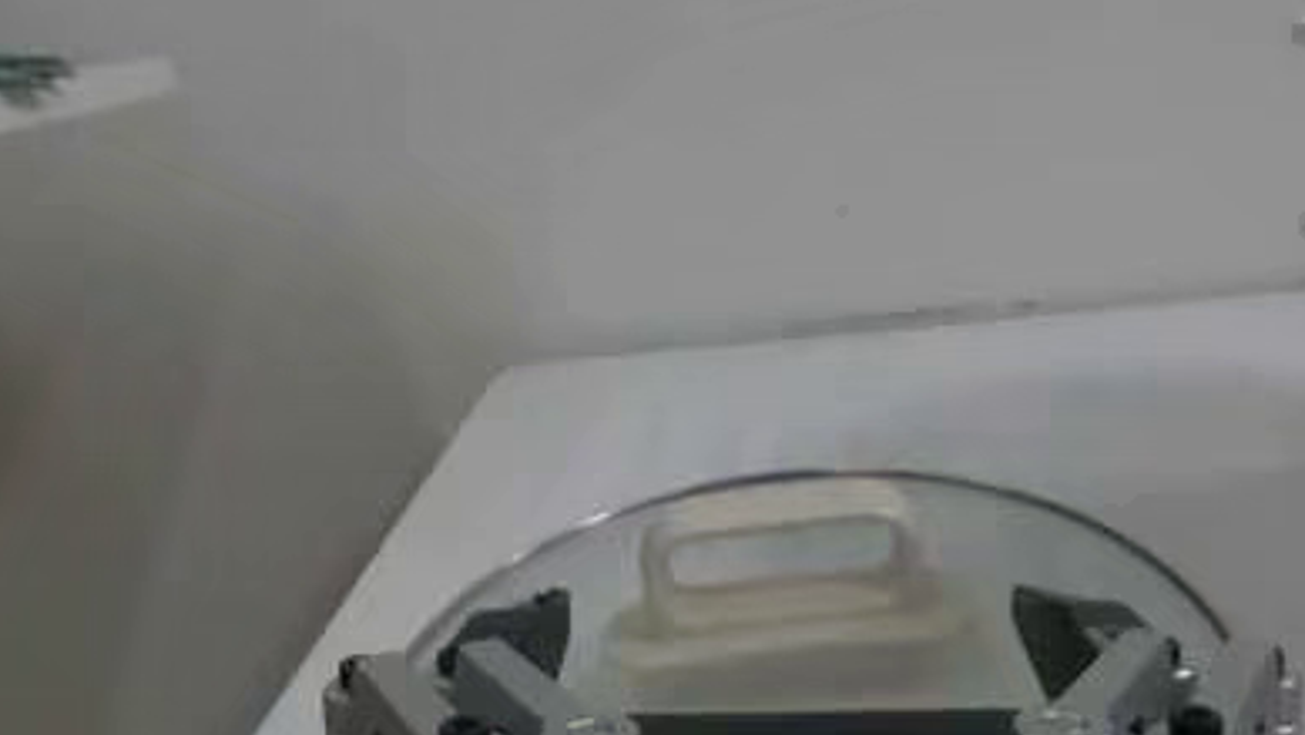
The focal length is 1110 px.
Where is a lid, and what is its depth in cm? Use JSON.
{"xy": [790, 589], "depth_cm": 33.9}
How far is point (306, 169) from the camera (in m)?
0.65
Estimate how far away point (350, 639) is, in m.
0.41
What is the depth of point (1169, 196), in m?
0.64
